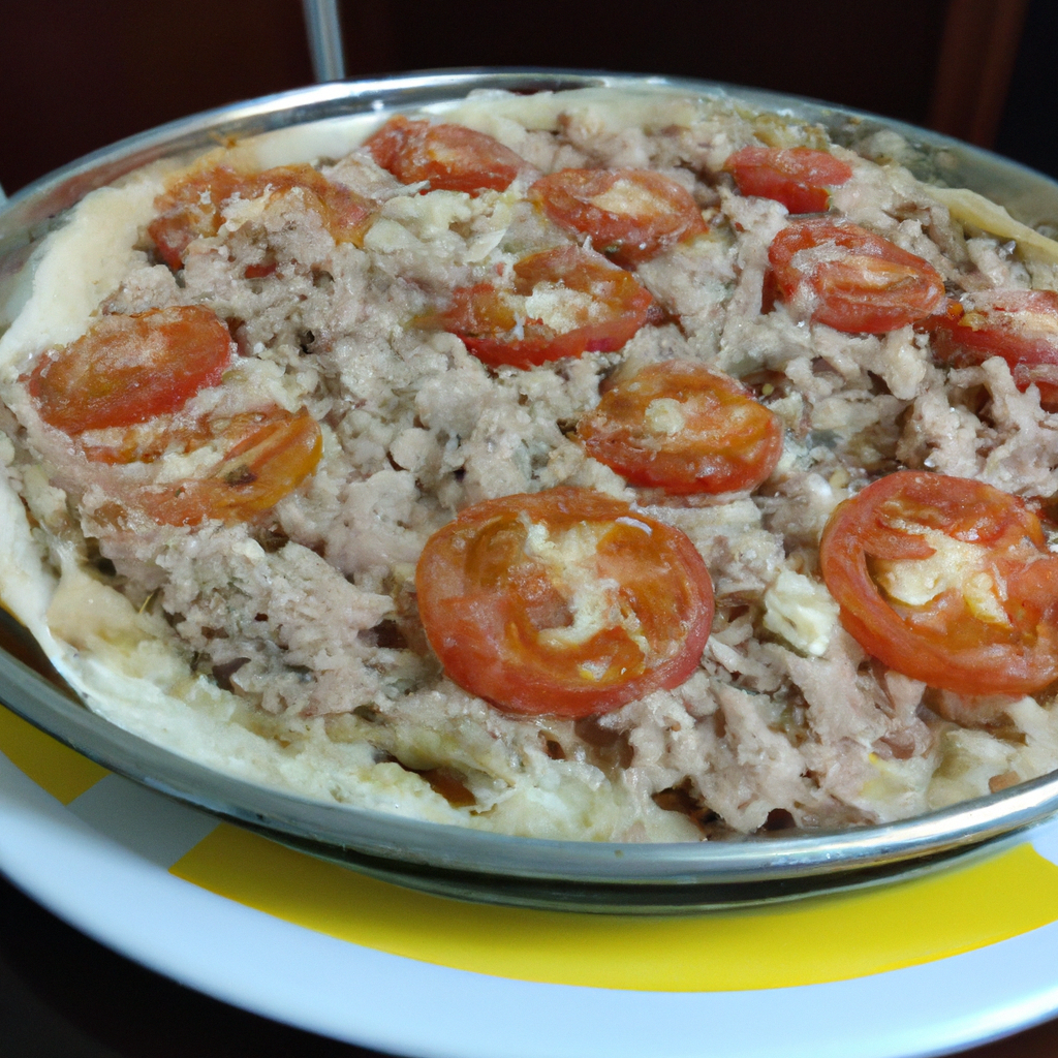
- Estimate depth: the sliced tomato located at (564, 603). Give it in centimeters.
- 28.4 centimetres
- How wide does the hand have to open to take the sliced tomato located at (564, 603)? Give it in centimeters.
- 5.4 centimetres
